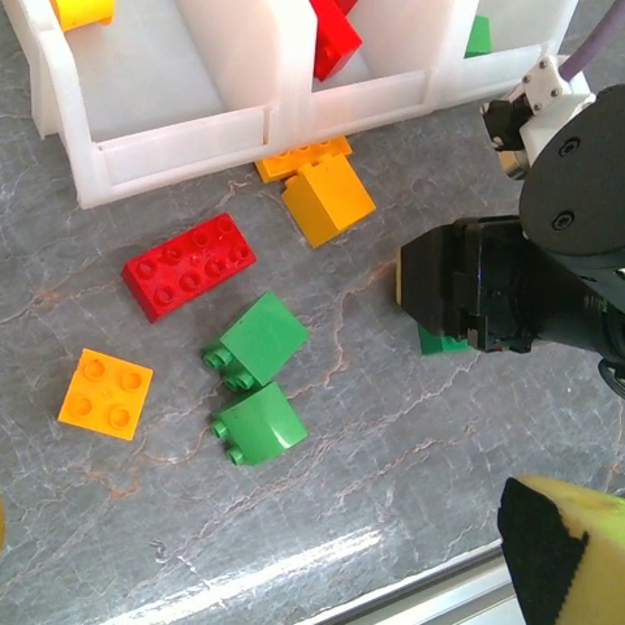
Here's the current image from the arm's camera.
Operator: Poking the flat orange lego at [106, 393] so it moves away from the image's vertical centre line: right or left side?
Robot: right
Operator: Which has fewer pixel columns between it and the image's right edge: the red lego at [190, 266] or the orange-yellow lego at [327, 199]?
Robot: the orange-yellow lego
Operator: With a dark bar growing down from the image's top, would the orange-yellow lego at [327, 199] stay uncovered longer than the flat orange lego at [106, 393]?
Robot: no
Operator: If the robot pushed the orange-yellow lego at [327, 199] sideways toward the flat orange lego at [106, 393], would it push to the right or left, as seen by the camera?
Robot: left
